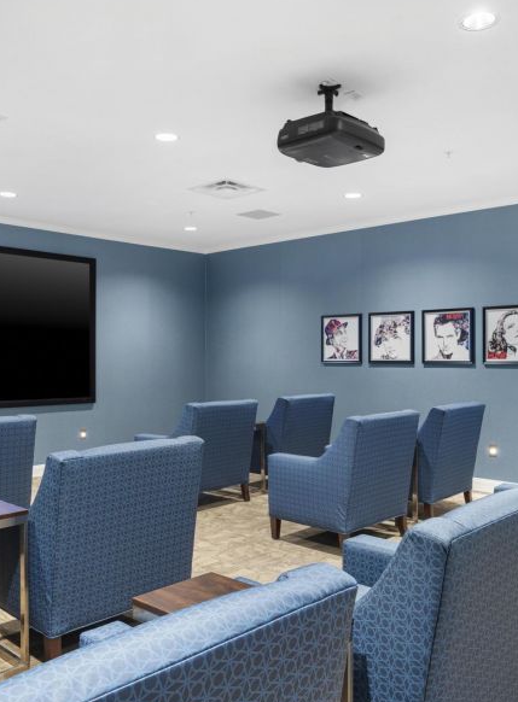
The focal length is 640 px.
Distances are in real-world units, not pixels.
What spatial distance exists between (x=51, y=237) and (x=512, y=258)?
13.6ft

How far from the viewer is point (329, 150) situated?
2.90 m

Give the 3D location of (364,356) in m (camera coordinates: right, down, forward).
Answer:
(0.99, 0.05, 6.04)

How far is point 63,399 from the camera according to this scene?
20.4 feet

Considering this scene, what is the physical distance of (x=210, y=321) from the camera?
7.51 metres

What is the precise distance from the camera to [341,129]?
2759mm

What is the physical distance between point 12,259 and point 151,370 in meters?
1.86

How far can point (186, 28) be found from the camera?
2.41m

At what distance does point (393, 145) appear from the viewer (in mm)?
3752

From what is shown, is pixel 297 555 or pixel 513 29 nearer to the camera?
pixel 513 29

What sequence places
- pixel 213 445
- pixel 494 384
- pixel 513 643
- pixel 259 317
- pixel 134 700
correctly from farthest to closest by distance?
1. pixel 259 317
2. pixel 494 384
3. pixel 213 445
4. pixel 513 643
5. pixel 134 700

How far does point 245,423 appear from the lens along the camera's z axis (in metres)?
4.54

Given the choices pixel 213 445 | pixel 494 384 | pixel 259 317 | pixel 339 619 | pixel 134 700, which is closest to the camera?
pixel 134 700

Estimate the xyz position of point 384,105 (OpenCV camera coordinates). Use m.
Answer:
(0.62, -1.21, 3.16)

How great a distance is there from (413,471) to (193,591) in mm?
2781

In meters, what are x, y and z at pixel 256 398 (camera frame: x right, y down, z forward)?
(-0.03, 0.51, 6.92)

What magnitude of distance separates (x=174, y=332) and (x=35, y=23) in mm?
4927

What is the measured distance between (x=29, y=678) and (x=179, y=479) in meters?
1.68

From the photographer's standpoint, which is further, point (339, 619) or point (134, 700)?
point (339, 619)

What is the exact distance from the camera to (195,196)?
4.99m

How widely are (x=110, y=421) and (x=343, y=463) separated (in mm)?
3767

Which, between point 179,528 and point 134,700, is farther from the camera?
point 179,528

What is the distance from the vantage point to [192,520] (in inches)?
97.7
